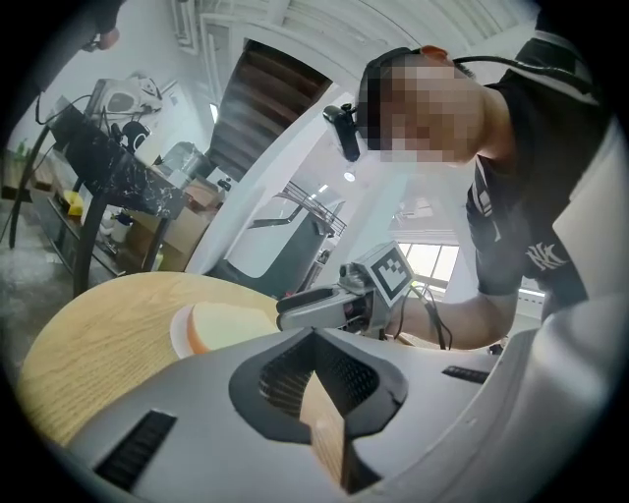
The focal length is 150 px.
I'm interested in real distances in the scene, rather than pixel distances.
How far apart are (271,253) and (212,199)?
2.362 feet

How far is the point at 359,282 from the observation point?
0.613 feet

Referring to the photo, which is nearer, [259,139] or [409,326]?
[409,326]

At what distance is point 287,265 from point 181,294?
952 mm

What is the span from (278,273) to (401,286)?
3.382 ft

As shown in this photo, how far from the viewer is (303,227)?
1.164 m

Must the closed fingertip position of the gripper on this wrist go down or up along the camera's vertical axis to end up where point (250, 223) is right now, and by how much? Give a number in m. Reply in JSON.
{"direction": "up", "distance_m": 0.299}

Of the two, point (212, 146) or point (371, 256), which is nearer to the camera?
point (371, 256)

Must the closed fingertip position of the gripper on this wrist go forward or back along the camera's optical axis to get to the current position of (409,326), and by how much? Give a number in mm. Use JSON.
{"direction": "forward", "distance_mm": 82}

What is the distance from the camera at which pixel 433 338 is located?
16.8 centimetres

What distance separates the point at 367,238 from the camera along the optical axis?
909 mm

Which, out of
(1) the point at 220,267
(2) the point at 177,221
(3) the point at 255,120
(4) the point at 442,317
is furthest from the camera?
(3) the point at 255,120

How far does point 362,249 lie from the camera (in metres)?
0.896

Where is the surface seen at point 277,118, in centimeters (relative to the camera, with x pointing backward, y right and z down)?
(-144.1, -46.3, -168.1)

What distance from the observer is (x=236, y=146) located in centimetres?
178.3

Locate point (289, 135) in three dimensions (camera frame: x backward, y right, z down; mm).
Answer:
(-899, -184, -856)

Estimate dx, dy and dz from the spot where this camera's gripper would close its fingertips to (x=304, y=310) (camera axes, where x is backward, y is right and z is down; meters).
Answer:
(-0.060, -0.021, 0.016)

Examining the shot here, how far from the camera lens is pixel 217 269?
1024mm

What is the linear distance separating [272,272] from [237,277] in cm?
27.7

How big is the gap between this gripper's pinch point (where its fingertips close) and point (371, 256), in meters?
0.103

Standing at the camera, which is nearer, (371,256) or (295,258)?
(371,256)

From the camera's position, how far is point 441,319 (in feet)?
0.545

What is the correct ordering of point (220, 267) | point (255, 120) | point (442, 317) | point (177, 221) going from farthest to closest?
point (255, 120) > point (220, 267) > point (177, 221) > point (442, 317)

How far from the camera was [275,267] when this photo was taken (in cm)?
111.8

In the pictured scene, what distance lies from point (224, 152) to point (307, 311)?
2771mm

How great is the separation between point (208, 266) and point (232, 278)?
0.659ft

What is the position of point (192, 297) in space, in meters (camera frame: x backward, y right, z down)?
(-0.204, -0.207, 0.074)
